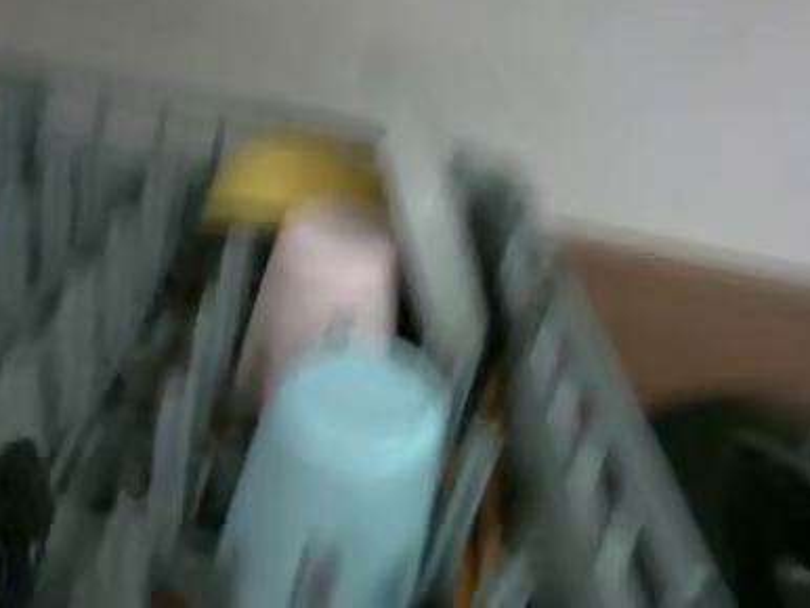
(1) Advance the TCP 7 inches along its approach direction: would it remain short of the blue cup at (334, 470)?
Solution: no
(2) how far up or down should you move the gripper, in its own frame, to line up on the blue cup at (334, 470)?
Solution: 3.3 inches down
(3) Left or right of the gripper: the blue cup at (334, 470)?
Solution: left
